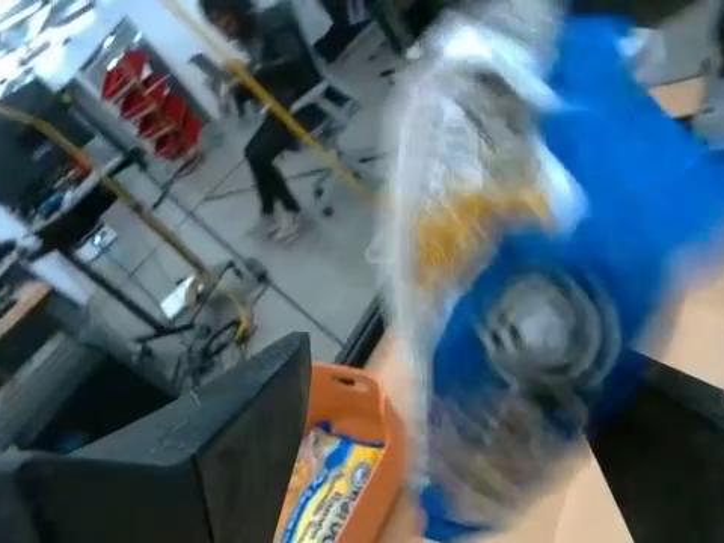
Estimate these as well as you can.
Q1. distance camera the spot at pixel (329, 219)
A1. About 123.9 inches

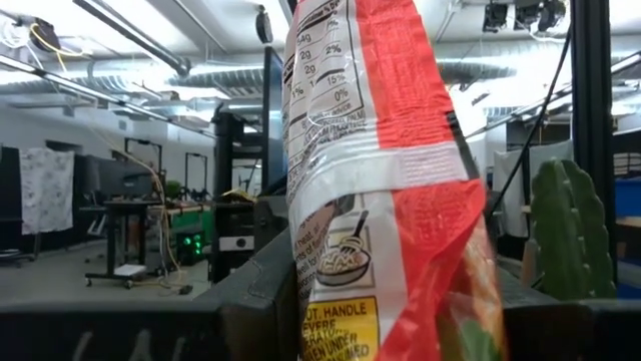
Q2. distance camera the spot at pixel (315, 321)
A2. About 2.5 inches

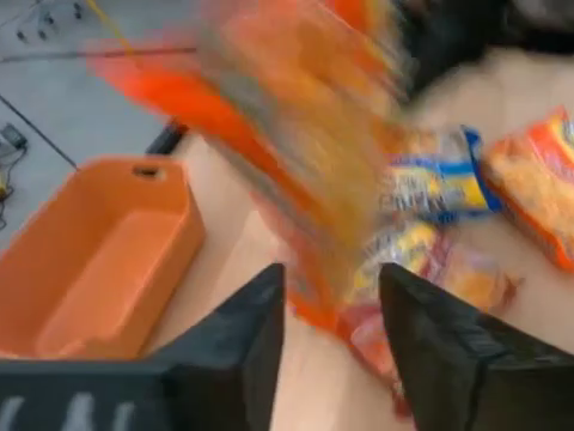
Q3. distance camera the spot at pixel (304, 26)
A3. About 4.3 inches

